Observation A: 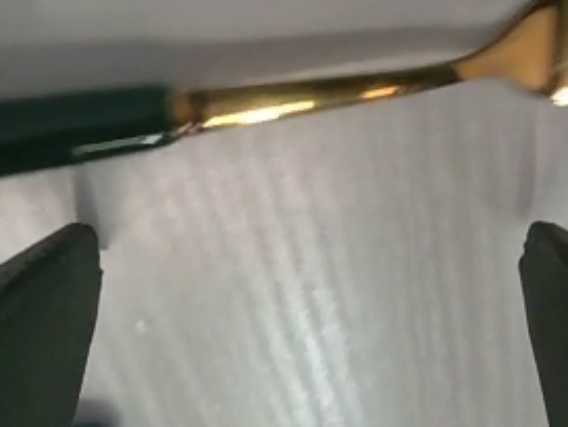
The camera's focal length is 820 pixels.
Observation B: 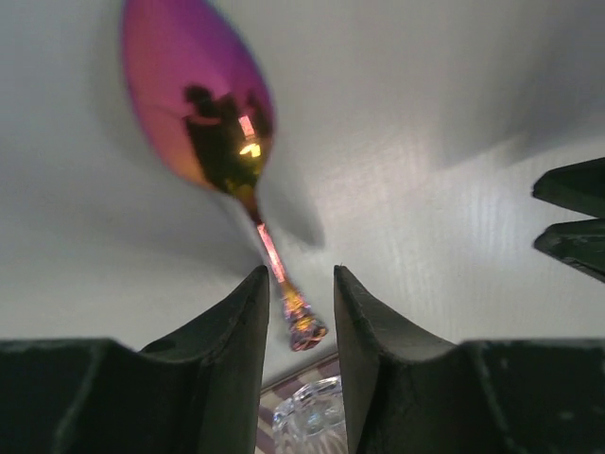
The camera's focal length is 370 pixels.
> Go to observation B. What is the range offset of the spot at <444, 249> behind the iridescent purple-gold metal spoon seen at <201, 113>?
88 millimetres
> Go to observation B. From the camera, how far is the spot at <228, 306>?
99 millimetres
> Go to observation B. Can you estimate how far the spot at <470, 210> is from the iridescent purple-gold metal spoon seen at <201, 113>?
131 millimetres
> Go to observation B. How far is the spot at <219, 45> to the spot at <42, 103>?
46 millimetres
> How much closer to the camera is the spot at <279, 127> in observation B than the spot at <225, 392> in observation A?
70 millimetres
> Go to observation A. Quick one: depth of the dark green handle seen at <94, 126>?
131 millimetres
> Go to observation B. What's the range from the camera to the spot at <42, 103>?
90 millimetres
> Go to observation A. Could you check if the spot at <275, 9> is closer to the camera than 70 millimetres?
No
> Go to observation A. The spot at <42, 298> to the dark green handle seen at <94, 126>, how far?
29 millimetres
